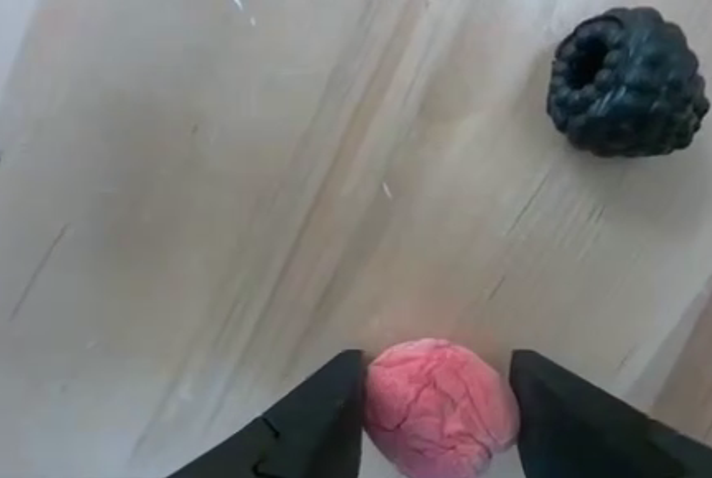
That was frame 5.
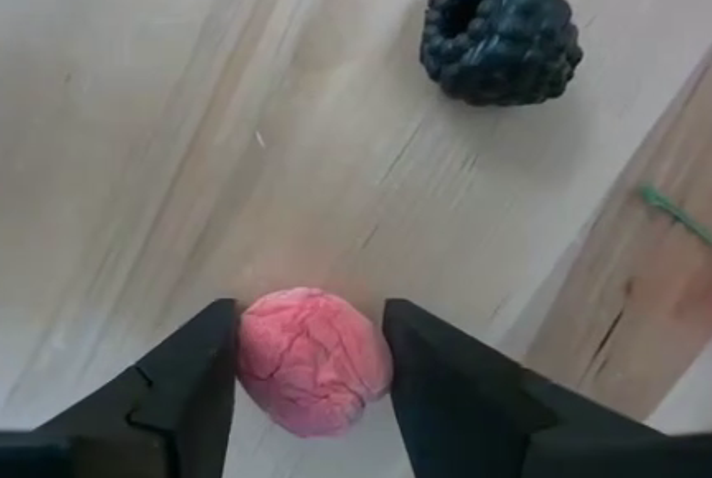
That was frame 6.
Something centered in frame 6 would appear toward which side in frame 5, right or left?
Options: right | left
right
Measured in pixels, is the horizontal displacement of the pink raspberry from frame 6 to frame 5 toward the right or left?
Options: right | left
right
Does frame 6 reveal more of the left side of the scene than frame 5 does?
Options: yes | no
no
